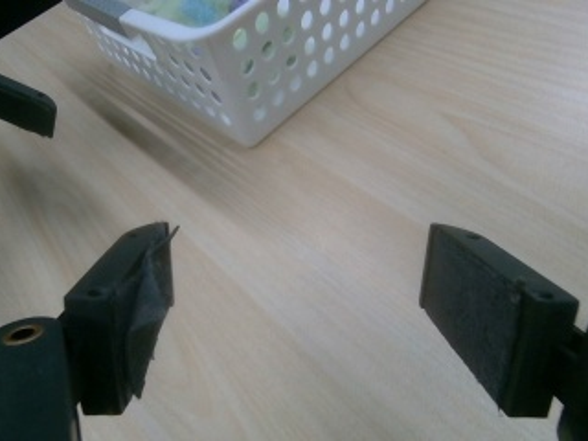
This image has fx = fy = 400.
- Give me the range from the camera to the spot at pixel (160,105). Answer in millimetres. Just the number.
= 282
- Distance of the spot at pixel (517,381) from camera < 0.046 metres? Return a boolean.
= false
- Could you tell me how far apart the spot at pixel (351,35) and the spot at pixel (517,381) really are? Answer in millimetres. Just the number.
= 226
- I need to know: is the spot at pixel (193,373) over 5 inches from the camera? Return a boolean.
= true
